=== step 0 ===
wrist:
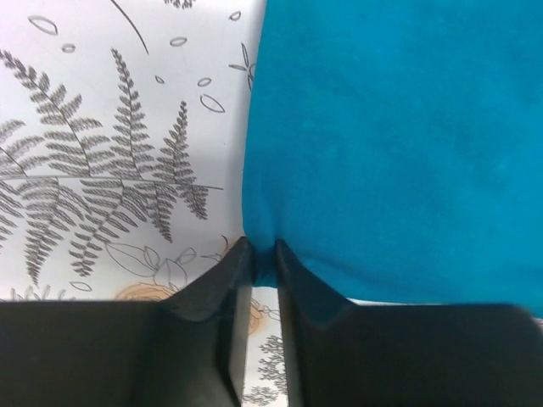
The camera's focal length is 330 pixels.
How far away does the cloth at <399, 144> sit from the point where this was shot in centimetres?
13.3 cm
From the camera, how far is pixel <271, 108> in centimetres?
12.5 cm
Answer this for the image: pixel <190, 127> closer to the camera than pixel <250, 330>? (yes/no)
Yes
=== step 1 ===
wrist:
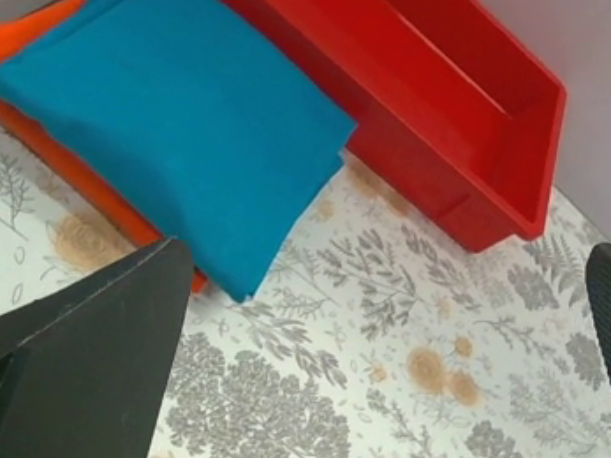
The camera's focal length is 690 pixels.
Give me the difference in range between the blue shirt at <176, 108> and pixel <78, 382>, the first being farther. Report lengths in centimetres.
37.4 cm
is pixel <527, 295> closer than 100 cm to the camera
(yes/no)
Yes
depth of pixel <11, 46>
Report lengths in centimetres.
46.9 cm
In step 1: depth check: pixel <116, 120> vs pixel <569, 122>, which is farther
Pixel <569, 122>
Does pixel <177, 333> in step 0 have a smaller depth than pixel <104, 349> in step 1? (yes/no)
Yes
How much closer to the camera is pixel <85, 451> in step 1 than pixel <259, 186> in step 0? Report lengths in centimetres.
2.9 cm
